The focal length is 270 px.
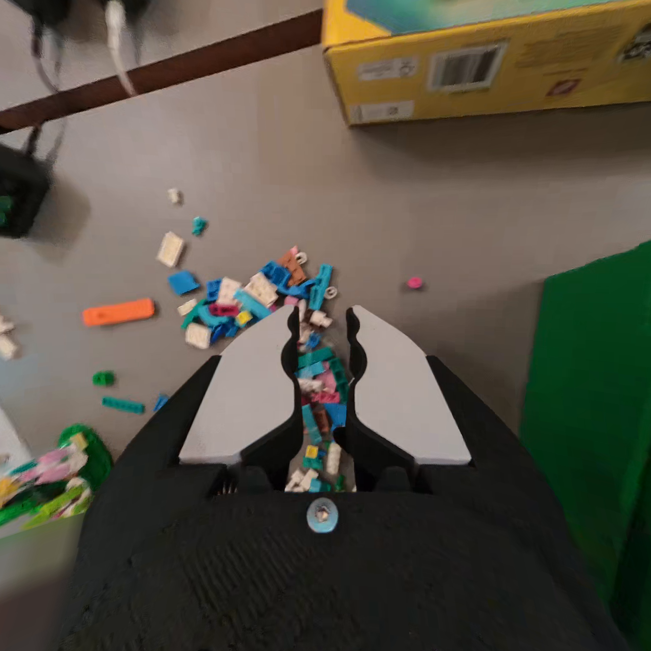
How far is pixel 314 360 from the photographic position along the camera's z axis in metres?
0.202

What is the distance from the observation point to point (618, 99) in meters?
0.144

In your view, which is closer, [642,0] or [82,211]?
[642,0]

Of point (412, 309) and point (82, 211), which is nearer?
point (412, 309)

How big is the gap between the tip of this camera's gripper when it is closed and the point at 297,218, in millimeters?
93

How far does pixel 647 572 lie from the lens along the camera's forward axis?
0.077 metres

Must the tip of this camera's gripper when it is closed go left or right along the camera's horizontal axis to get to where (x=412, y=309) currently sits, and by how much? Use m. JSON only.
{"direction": "right", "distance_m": 0.061}

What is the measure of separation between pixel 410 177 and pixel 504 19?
0.076 meters

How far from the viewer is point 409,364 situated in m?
0.090

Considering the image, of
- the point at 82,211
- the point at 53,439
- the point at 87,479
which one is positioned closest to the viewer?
the point at 82,211

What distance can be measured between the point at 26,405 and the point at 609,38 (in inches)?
20.76

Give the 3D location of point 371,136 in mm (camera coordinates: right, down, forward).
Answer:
(31, -126, 182)

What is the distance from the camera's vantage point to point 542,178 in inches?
6.32

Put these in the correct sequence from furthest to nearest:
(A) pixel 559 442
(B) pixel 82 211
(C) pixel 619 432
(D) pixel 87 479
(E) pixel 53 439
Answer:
(E) pixel 53 439, (D) pixel 87 479, (B) pixel 82 211, (A) pixel 559 442, (C) pixel 619 432

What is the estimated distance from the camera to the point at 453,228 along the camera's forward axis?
176mm

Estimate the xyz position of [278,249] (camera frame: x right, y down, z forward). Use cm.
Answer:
(-3.6, -5.8, 20.8)

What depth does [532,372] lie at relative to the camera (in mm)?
170

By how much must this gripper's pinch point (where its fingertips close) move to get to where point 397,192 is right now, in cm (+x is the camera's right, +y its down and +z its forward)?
(4.9, -8.1, 3.8)

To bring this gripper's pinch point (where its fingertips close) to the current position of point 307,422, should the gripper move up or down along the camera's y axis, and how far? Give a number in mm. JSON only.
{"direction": "down", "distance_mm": 82}

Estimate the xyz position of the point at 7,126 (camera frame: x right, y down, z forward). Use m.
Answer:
(-0.324, -0.202, 0.278)

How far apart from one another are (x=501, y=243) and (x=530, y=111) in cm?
7.4

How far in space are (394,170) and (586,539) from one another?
20.6 centimetres

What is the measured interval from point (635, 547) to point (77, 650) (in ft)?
0.448

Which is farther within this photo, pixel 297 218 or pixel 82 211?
pixel 82 211

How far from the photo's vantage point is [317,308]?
7.71 inches

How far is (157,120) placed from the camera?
22.2 centimetres
